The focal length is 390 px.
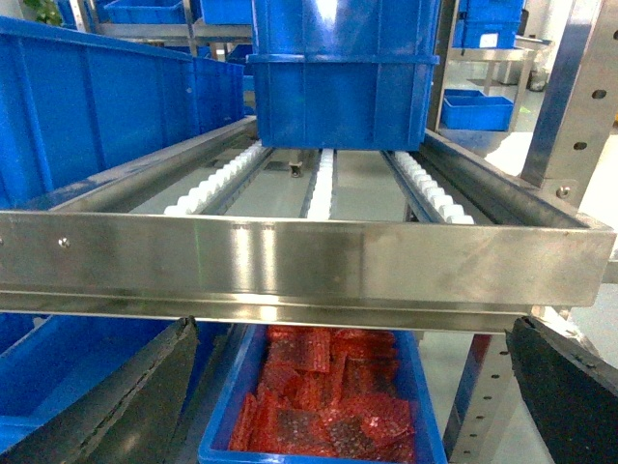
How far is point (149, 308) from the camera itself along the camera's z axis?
342mm

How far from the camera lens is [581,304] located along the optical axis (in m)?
0.307

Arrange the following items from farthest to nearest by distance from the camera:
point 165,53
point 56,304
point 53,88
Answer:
point 165,53 > point 53,88 > point 56,304

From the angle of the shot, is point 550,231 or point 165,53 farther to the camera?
point 165,53

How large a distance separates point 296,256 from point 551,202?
0.239 m

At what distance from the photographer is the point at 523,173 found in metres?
0.439

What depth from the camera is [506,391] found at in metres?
0.575

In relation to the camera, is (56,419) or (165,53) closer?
(56,419)

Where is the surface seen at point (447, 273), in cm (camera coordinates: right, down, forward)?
(10.5, 2.5, 30.5)

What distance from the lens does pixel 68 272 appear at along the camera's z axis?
1.072 ft

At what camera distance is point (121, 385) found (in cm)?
7.2

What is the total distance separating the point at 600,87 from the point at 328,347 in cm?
67.9

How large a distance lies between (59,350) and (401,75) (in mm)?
928

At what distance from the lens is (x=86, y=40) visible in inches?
16.90

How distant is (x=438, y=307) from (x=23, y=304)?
36.0 cm

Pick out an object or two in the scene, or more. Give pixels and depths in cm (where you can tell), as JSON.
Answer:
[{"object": "steel rail", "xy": [291, 262]}, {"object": "red packets", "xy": [328, 396], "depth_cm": 74.9}]

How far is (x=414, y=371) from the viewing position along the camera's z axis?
2.326 feet

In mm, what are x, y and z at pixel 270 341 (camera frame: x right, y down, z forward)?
(-103, 238, 913)
